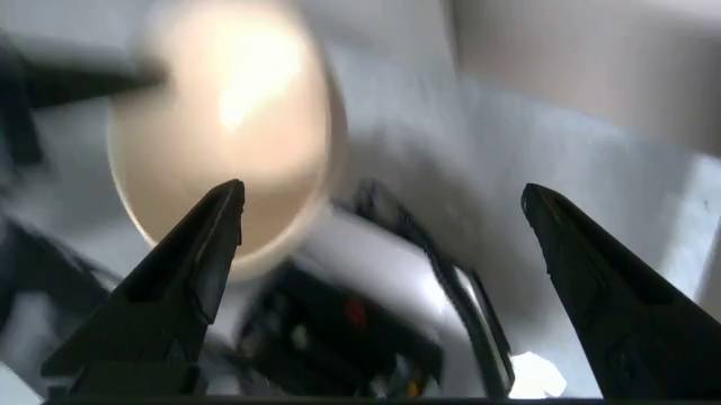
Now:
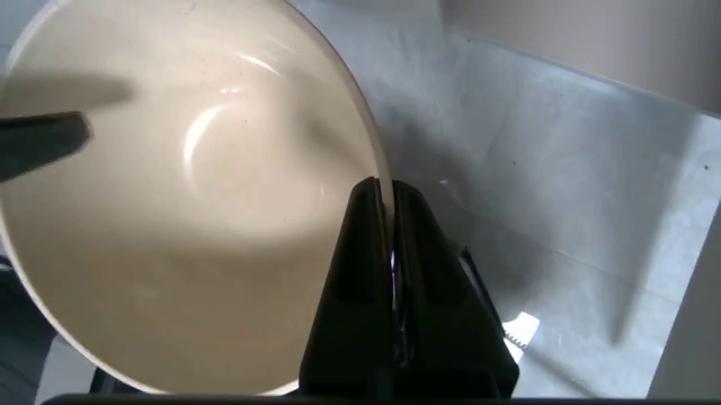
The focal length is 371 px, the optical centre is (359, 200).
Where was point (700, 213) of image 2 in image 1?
[703, 250]
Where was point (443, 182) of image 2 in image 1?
[454, 214]
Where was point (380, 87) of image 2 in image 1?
[400, 125]
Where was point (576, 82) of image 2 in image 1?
[580, 126]
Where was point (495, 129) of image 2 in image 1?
[505, 166]
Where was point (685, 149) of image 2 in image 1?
[685, 189]
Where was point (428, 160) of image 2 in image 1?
[443, 192]
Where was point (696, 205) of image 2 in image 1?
[699, 243]
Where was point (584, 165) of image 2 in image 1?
[589, 202]
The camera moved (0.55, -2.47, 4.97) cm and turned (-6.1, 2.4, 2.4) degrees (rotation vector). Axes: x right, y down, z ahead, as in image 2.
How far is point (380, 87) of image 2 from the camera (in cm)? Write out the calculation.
Same point in image 1: (400, 125)
Lens distortion: small
Without the rotation = (400, 125) rotated by (6.1, -2.4, -2.4) degrees = (381, 82)
Shift in y = 82 - 87 = -5 px, too small to triangulate
Depth ≈ 65.0 cm
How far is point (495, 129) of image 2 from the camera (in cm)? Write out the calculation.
Same point in image 1: (505, 166)
Lens distortion: small
Without the rotation = (505, 166) rotated by (6.1, -2.4, -2.4) degrees = (487, 121)
Shift in x = 487 - 495 = -8 px, too small to triangulate
Depth ≈ 61.1 cm
